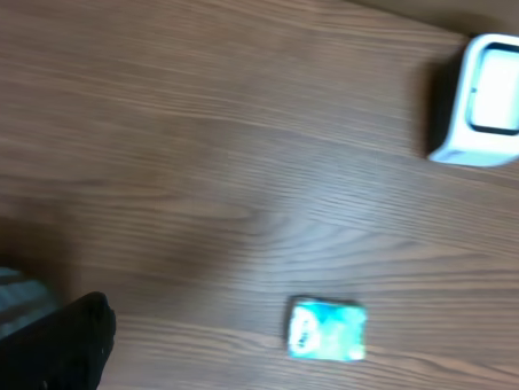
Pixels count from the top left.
In the real world, how wide is the teal packet located at (325,321) in metres?
=> 0.075
At what distance from the camera does the teal packet located at (325,321) appear in metres?
=> 0.366
